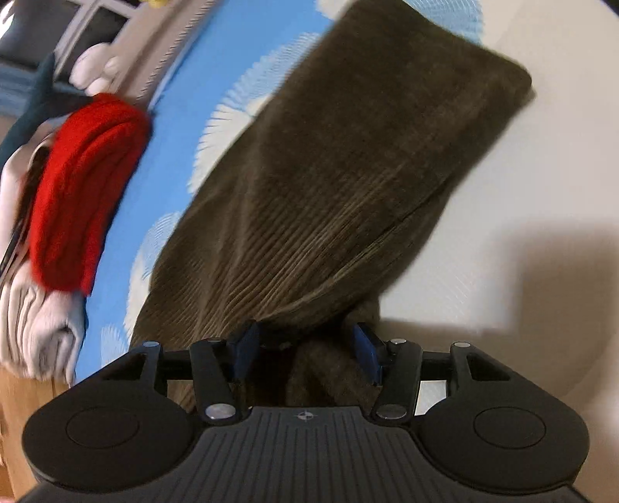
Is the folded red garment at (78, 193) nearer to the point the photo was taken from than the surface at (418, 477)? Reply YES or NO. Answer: NO
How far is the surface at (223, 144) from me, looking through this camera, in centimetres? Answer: 34.9
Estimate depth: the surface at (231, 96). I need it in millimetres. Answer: 375
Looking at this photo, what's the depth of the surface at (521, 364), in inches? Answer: 4.4
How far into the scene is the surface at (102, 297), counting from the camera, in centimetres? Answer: 61.6
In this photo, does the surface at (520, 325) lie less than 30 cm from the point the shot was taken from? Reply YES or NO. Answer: YES
